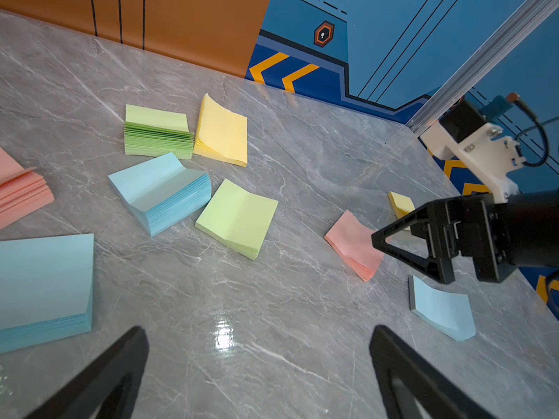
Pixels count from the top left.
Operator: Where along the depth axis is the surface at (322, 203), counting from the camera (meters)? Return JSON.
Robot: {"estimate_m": 0.375}
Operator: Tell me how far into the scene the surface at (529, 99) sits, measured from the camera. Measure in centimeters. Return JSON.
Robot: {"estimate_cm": 60.2}
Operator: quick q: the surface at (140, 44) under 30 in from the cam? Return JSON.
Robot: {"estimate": true}
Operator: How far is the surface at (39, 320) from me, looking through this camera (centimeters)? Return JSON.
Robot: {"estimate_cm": 14.2}
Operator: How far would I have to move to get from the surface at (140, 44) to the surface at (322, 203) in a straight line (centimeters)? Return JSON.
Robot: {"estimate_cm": 42.3}
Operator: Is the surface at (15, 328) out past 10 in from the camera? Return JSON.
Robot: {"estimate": false}
